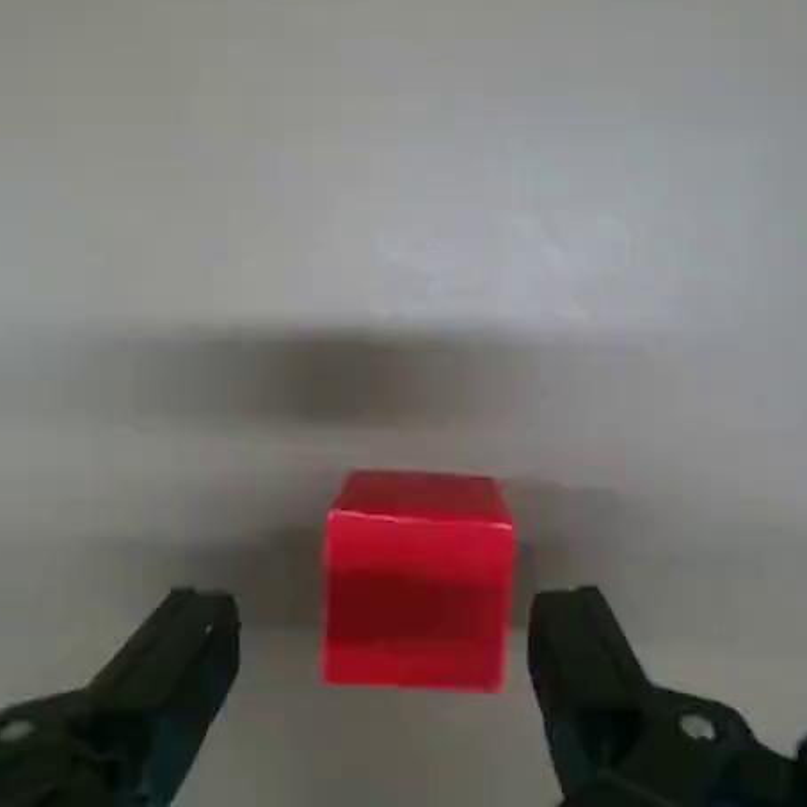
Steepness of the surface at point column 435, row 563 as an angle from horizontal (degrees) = 2
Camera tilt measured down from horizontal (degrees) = 82
